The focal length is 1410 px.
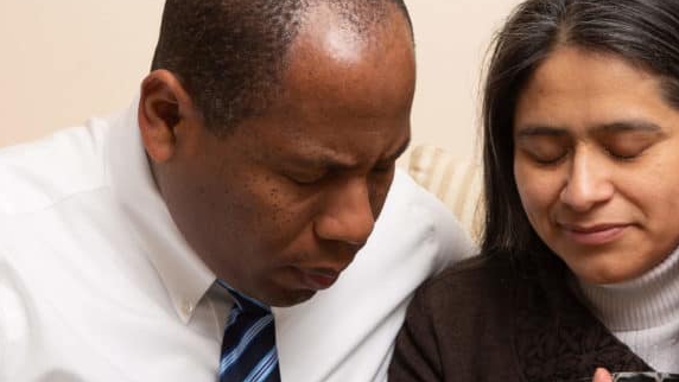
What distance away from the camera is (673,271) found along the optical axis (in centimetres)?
155

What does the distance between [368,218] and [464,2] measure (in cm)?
101

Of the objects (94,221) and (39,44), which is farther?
(39,44)

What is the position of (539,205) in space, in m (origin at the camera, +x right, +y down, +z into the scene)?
(0.22, 0.02, 1.51)

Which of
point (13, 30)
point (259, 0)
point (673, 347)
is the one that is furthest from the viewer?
point (13, 30)

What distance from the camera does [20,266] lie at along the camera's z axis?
137 cm

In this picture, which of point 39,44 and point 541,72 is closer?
point 541,72

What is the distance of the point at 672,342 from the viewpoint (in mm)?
1553

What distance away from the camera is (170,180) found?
1413 mm

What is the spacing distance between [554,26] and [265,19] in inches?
14.8

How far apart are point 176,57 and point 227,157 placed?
0.38 ft

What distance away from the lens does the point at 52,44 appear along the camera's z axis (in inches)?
89.9

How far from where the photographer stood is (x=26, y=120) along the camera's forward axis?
2.30m

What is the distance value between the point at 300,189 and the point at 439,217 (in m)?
0.47

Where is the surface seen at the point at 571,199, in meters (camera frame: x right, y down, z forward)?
(0.24, 0.01, 1.44)

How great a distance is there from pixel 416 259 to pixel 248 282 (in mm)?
341

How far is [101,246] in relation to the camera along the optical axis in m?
1.44

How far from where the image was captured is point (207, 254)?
4.68 ft

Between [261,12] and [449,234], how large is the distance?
57 cm

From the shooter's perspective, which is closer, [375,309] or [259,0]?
[259,0]

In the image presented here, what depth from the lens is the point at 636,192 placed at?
1.45m

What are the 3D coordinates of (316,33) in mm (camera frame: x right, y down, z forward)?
(-21, -143, 1289)

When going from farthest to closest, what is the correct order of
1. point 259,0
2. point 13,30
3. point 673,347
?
1. point 13,30
2. point 673,347
3. point 259,0
